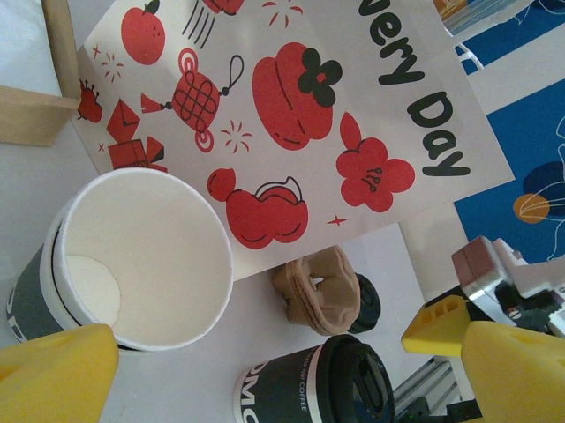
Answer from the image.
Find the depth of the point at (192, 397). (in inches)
11.0 in
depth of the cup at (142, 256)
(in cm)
22.4 cm
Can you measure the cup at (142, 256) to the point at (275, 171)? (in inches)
4.0 in
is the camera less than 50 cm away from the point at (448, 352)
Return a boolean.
True
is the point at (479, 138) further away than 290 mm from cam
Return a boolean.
False
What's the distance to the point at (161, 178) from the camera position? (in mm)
176 mm
